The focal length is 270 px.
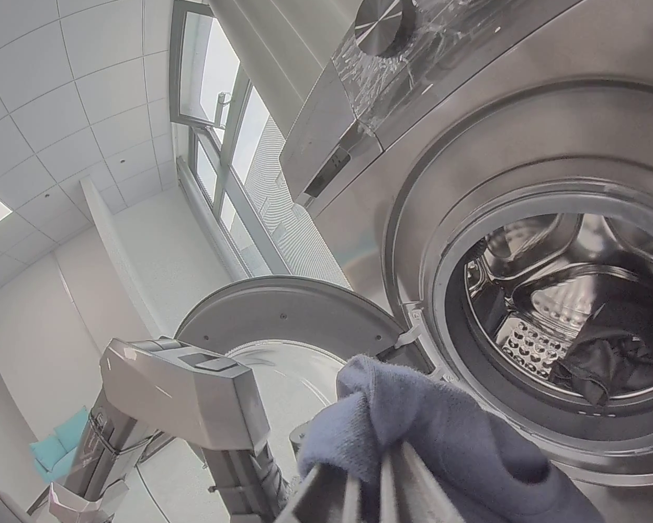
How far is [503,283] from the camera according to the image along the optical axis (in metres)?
0.517

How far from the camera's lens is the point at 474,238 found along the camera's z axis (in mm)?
222

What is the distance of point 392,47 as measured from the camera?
176mm

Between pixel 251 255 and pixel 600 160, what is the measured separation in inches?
124.91

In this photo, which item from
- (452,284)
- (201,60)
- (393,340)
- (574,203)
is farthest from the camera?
(201,60)

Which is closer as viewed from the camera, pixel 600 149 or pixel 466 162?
pixel 600 149

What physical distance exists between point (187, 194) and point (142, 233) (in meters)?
0.760

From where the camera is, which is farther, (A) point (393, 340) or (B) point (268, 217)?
(B) point (268, 217)

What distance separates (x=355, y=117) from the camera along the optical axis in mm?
254

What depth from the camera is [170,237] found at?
10.827 feet

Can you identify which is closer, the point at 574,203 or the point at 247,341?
the point at 574,203

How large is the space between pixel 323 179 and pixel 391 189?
11.4 centimetres

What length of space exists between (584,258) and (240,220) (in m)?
2.710

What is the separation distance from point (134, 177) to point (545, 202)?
385.6 cm

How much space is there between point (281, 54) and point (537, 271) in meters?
1.213

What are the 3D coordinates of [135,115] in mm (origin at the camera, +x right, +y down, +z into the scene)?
(-1857, -1397, 2188)

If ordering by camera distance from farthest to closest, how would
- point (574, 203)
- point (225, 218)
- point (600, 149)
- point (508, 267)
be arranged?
point (225, 218) → point (508, 267) → point (574, 203) → point (600, 149)

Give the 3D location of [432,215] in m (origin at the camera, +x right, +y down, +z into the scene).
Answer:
(0.105, -0.048, 0.258)

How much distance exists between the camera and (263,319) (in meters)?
0.366

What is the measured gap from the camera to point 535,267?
0.439m

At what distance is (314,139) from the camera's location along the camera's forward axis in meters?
0.329

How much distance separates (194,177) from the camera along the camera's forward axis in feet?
10.977

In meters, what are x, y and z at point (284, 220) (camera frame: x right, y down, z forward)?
(-0.362, -0.352, 2.334)
